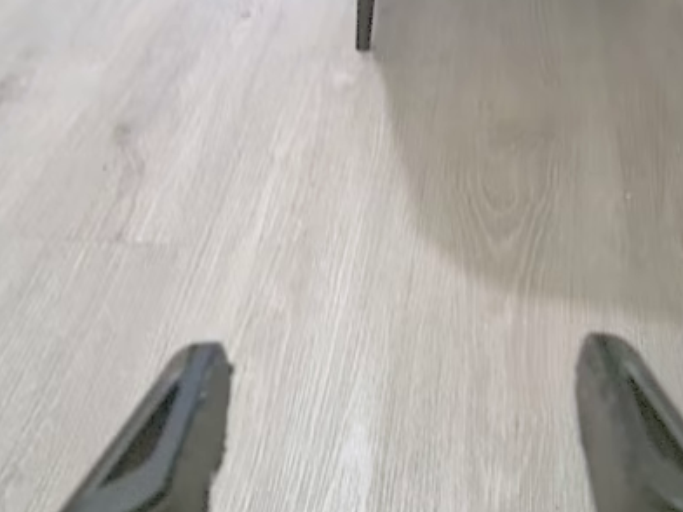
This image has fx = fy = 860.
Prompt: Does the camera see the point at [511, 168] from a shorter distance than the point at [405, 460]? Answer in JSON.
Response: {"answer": false}

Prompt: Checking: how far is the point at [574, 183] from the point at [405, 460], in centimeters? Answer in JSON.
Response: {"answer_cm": 31.6}

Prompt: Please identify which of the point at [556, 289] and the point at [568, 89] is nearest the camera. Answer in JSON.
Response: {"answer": "point at [556, 289]"}

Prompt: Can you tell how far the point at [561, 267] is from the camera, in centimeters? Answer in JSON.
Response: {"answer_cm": 68.9}

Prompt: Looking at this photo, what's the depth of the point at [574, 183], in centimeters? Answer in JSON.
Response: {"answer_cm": 75.9}

